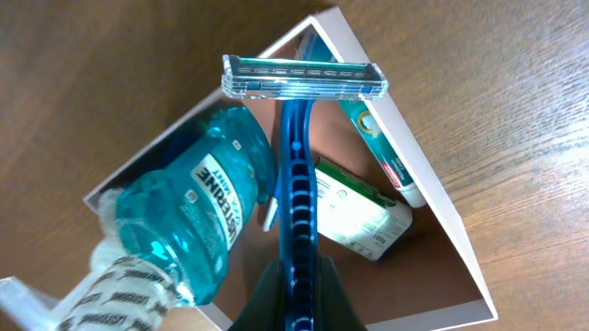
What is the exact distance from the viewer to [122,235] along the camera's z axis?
13.6 centimetres

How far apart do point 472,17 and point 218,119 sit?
17.6cm

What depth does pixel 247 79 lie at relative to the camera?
0.263 feet

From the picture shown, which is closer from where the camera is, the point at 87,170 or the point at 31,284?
the point at 87,170

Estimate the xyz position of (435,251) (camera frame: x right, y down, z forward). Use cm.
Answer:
(11.0, 6.7, 23.6)

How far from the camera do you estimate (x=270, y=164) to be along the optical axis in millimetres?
241

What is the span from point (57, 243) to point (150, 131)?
0.271m

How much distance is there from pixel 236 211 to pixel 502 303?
0.884 feet

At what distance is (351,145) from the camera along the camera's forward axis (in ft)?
0.786

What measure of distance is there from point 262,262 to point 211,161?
16.7 centimetres

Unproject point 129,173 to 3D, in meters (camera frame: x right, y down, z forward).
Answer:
(-0.103, 0.005, 0.187)

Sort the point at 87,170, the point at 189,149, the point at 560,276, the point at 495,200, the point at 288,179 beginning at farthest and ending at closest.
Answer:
the point at 87,170 → the point at 560,276 → the point at 495,200 → the point at 189,149 → the point at 288,179

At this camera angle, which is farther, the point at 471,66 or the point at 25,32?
the point at 25,32

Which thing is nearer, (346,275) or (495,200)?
(495,200)

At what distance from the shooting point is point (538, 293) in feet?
0.885

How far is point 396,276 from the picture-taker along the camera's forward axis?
0.240 meters

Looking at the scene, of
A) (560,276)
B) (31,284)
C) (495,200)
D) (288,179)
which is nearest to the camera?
(288,179)

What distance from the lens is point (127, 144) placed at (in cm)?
29.1

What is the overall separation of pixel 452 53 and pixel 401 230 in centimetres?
12.9

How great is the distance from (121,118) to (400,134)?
246mm

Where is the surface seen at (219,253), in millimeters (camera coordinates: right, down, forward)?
(-41, 48, 164)

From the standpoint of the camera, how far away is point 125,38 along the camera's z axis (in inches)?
9.34

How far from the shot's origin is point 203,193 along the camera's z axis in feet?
0.539
